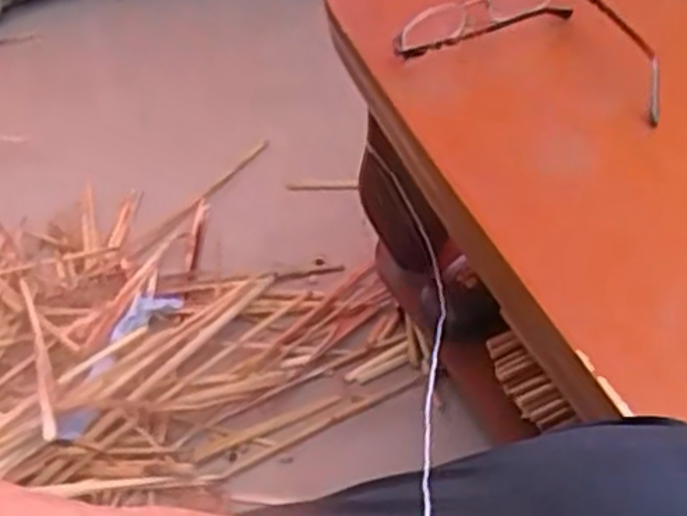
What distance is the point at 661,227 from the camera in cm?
48.7

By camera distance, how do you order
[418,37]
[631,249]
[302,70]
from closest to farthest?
[631,249]
[418,37]
[302,70]

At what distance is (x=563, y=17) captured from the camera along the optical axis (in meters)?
0.598

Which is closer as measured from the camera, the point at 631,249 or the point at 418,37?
the point at 631,249

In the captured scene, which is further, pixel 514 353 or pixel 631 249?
pixel 514 353

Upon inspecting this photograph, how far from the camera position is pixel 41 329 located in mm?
933

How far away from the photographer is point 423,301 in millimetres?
811

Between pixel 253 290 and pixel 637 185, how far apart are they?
0.539m

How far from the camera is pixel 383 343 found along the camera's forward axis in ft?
2.999

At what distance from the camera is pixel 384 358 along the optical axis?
90.4cm

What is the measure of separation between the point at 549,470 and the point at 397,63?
367mm

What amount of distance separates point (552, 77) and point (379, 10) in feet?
0.504

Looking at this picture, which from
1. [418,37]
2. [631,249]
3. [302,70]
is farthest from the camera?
[302,70]

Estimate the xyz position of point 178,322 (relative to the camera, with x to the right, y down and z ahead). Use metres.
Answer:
(-0.167, 0.067, 0.947)

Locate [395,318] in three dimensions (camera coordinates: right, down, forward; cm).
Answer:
(5.6, 6.3, 92.9)

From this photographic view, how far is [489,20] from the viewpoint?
61.4cm

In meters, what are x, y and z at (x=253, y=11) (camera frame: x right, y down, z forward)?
(-0.132, -0.372, 1.400)

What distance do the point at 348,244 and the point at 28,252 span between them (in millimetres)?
368

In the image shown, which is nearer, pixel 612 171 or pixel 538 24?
pixel 612 171

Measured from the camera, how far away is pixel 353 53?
0.605 meters

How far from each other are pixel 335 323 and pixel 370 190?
0.180 meters

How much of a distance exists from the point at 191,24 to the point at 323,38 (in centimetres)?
28.3

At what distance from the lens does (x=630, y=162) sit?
52.2 centimetres
